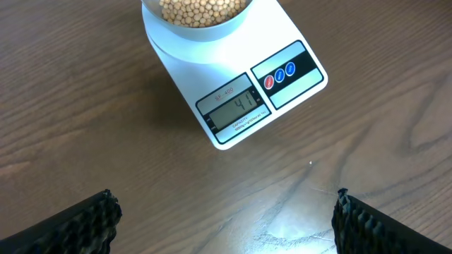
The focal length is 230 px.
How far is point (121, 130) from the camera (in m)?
0.27
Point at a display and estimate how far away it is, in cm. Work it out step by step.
Pixel: (242, 103)
Opposite edges: (213, 122), (253, 97)
Size in the image = sqrt((253 - 213)^2 + (122 - 97)^2) = 47 px
Actual size ≈ 5.2 cm
Distance = focal length * actual size / size in the image = 230 * 5.2 / 47 = 25.4 cm
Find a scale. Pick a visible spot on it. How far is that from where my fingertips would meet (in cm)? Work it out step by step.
Where the fingertips would meet: at (225, 208), depth ≈ 9.5 cm
Scale: at (245, 75), depth ≈ 25.6 cm
Forward = object depth - fingertip depth = 25.6 - 9.5 = 16.1 cm
Right of the fingertips ≈ 2.0 cm
Down from the fingertips ≈ -9.2 cm
Straight-line distance = sqrt(forward^2 + right^2 + down^2) = sqrt(16.1^2 + 2.0^2 + (-9.2)^2) = 18.7 cm
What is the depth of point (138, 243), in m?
0.25
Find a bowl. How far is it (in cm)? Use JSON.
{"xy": [209, 34], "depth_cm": 21.6}
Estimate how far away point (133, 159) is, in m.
0.27
